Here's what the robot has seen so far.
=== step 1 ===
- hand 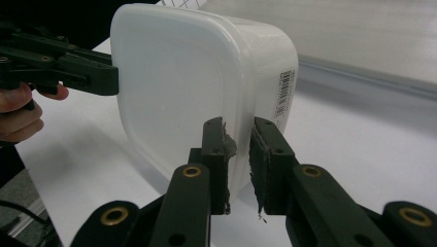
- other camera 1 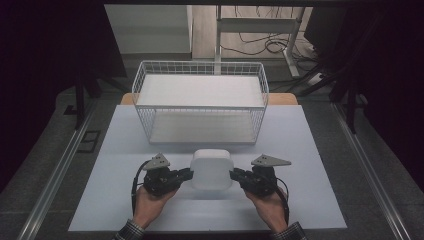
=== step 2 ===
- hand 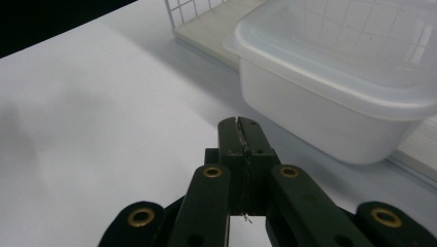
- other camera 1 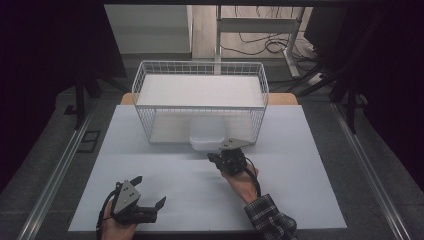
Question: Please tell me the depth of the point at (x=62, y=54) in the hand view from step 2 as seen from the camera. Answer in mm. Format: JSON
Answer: {"result_mm": 318}

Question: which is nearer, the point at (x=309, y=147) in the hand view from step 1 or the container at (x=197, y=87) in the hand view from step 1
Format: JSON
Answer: {"result": "container at (x=197, y=87) in the hand view from step 1"}

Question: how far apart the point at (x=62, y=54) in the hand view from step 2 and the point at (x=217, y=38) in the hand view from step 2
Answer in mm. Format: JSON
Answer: {"result_mm": 228}

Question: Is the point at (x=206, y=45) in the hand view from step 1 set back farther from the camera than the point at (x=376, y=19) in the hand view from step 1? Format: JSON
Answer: {"result": false}

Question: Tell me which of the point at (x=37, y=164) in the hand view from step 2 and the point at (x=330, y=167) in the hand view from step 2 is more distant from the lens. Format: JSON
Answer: {"result": "point at (x=37, y=164) in the hand view from step 2"}

